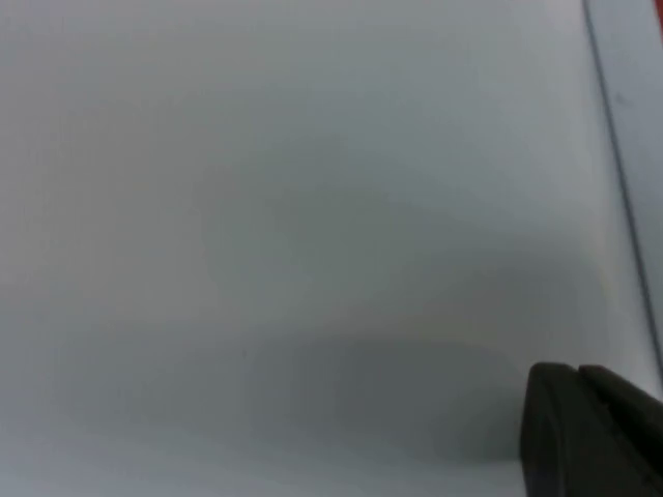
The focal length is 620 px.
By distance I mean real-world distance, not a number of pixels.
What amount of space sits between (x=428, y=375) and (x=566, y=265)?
0.048 m

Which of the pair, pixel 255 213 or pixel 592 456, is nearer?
pixel 592 456

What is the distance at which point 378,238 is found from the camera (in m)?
0.160

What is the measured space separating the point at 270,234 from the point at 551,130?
3.29 inches

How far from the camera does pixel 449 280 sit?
0.160m

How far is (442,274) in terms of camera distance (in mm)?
160

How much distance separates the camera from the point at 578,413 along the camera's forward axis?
9.2 centimetres

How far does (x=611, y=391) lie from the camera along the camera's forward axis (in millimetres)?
99

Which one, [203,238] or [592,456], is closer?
[592,456]

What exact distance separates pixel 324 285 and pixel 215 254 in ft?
0.093

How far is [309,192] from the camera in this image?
0.160 meters

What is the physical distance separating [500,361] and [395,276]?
0.111 feet

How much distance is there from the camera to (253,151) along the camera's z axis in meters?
0.162

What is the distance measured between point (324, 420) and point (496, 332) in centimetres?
4.9

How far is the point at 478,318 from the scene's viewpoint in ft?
0.522

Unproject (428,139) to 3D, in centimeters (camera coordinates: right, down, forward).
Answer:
(2.7, -3.2, 17.0)

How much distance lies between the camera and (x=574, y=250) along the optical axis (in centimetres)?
16.8

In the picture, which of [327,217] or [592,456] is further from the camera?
[327,217]

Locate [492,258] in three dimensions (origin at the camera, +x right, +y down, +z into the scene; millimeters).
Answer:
(43, 0, 162)

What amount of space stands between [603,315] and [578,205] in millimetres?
30

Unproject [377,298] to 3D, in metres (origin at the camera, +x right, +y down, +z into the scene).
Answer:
(0.012, 0.010, 0.155)
